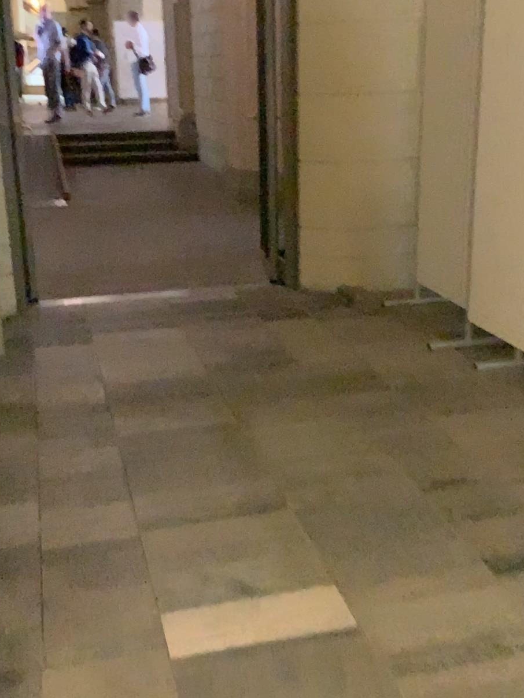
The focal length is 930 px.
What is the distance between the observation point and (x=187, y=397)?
409cm

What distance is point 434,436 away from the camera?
3628 millimetres

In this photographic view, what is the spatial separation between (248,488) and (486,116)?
2.18 m

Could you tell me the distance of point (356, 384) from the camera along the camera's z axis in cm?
420

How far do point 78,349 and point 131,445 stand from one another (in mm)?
1282

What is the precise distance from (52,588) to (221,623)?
1.71ft

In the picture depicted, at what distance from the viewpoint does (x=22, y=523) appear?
3.04 meters

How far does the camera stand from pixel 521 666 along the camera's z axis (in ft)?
7.46

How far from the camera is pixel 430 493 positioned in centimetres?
317

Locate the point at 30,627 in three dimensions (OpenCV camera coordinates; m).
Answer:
(-0.61, 0.74, 2.49)

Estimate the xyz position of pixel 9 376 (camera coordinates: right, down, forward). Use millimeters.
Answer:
(-1200, 128, 4432)

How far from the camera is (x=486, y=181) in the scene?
4.36 metres

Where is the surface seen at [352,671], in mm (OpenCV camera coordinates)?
(220, 782, 2282)

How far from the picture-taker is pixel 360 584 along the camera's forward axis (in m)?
2.65

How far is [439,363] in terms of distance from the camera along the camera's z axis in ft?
14.6
